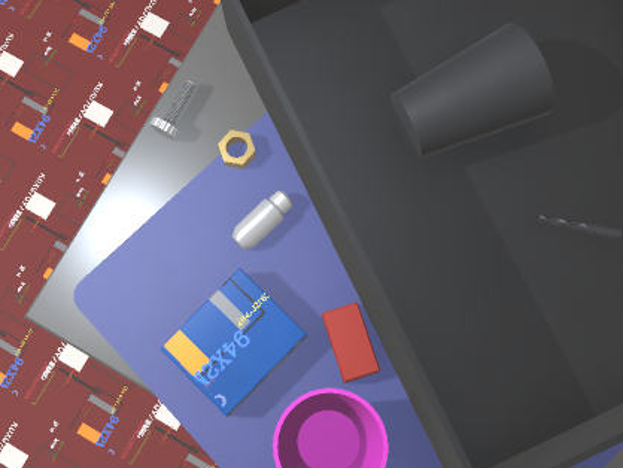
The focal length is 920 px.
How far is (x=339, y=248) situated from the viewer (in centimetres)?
68.3

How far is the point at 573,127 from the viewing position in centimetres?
72.8

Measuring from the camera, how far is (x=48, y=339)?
1356 millimetres

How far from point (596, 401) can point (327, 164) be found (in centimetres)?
26.8

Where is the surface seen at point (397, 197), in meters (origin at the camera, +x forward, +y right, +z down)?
(0.718, 0.066, -0.028)

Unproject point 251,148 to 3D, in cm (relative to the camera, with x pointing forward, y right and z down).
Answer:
(71.5, -4.7, -6.7)

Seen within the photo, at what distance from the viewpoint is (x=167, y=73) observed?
1432 mm

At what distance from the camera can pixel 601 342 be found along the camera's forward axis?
696 mm

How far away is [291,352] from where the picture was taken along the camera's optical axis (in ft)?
2.264

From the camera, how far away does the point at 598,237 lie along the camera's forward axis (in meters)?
0.711

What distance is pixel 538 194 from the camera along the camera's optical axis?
0.718m
